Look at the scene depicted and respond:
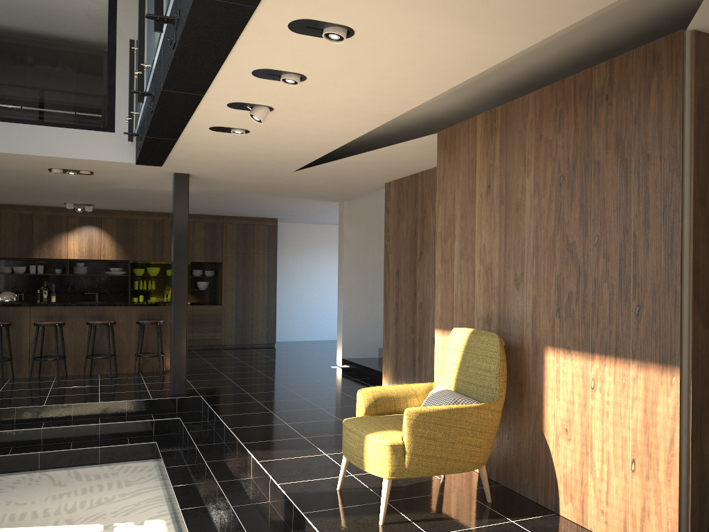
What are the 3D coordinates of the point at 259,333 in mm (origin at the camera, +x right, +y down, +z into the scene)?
(-1970, 1232, 12799)

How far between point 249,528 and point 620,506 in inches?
88.3

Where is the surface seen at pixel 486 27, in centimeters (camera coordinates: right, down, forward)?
(65, -123, 305)

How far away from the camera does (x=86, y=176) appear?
25.5 ft

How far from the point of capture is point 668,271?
3.08m

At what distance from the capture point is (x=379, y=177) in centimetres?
760

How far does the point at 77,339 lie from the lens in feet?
29.0

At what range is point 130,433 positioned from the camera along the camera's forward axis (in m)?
6.83

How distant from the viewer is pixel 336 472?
456 cm

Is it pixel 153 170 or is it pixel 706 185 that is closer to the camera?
pixel 706 185

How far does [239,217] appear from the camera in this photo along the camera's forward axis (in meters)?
12.6

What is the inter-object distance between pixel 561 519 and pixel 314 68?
3095 mm

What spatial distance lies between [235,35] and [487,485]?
3097 mm

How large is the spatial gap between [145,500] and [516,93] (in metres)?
4.77

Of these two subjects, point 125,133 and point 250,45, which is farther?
point 125,133

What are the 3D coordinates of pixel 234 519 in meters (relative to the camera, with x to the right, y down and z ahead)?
(-0.83, 1.69, 4.25)

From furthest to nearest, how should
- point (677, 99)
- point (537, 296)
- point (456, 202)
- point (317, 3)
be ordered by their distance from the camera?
point (456, 202) → point (537, 296) → point (677, 99) → point (317, 3)

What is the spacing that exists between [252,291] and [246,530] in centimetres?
903

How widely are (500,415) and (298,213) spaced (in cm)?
842

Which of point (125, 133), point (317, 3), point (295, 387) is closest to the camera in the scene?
point (317, 3)

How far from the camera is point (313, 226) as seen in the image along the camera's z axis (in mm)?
14192

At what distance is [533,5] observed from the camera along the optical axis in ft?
9.17

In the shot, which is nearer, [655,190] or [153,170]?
[655,190]
